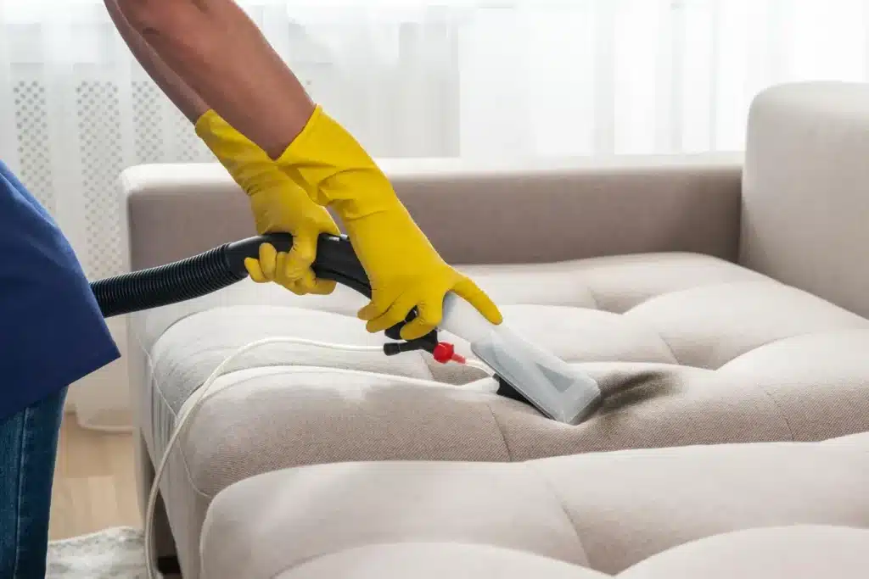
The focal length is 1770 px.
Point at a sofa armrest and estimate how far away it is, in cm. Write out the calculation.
Location: (478, 207)
Edge pixels: (126, 211), (738, 207)
Size in the image = sqrt((738 - 126)**2 + (211 - 207)**2) = 612 px
True size ~ 97.8 cm
Depth = focal length * true size / size in the image = 1770 * 97.8 / 612 = 282.9 cm
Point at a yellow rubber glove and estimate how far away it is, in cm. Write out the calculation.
Location: (378, 230)
Edge pixels: (304, 130), (441, 317)
Size in the image = sqrt((441 - 304)**2 + (317 - 130)**2) = 232 px
True size ~ 26.6 cm
Depth = focal length * true size / size in the image = 1770 * 26.6 / 232 = 202.9 cm
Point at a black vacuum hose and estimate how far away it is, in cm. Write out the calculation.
Location: (221, 273)
Edge pixels: (93, 291), (354, 254)
Size in the image = sqrt((354 - 93)**2 + (291 - 254)**2) = 264 px
True size ~ 32.8 cm
Depth = focal length * true size / size in the image = 1770 * 32.8 / 264 = 219.9 cm
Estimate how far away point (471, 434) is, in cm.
193.0
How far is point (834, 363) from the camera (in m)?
2.139
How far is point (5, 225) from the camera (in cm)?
182.2
